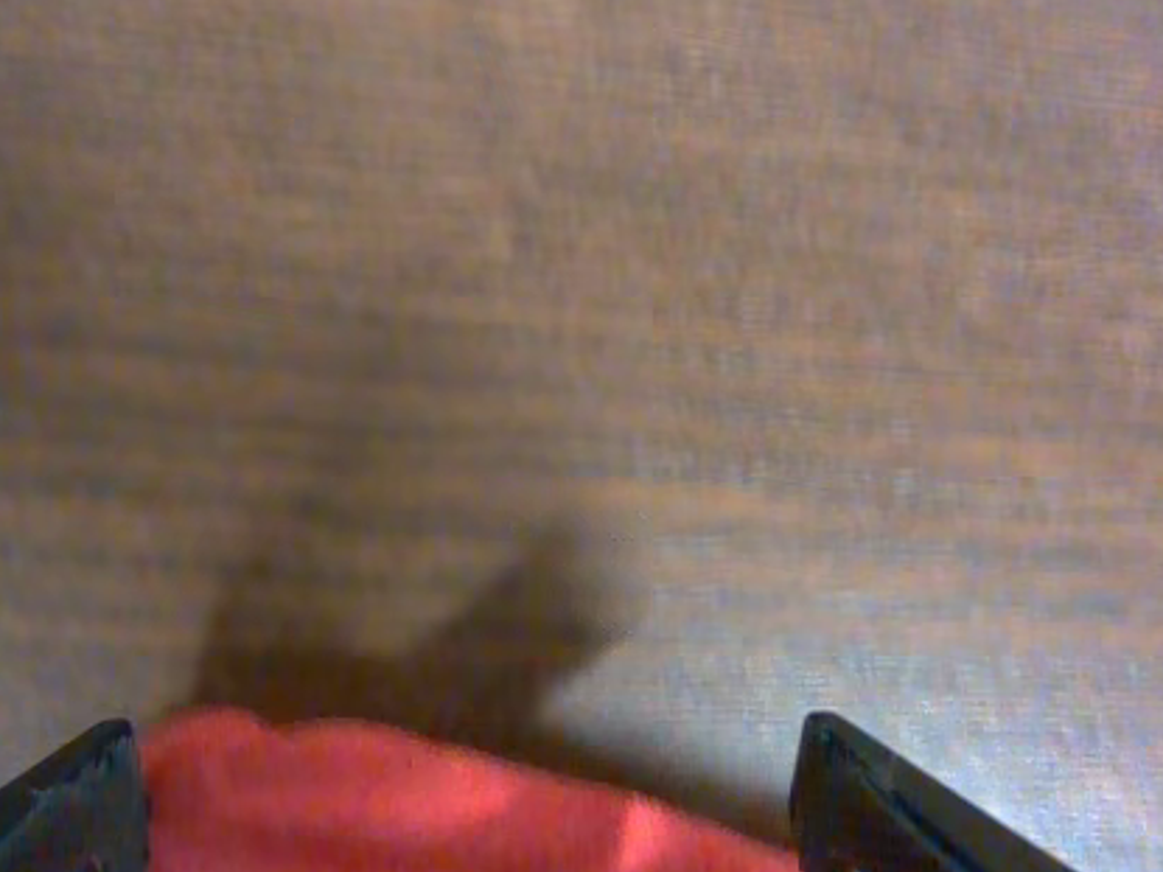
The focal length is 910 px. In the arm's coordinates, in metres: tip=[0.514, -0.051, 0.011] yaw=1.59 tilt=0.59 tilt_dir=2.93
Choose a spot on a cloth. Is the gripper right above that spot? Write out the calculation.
Cloth: pixel (346, 834)
Spot straight below the gripper: (449, 736)
Gap right in the image ≈ -0.012 m
Gap up in the image ≈ -0.011 m
Image right, in the arm's axes = (cos(yaw), sin(yaw)) = (cos(1.59), sin(1.59)) = (-0.019, 1.000)
Image up, in the arm's axes = (-sin(yaw), cos(yaw)) = (-1.000, -0.019)
Move = gap right × image right + gap up × image up = -0.012 × (-0.019, 1.000) + (-0.011) × (-1.000, -0.019) = (0.011, -0.012) m
Goal = tip + move = (0.514, -0.051) + (0.011, -0.012) = (0.525, -0.063) m
Length of the move = √(0.011² + (-0.012)²) = 0.016 m
Lined up (within 0.02 m)? 0.016 < 0.02, so yes
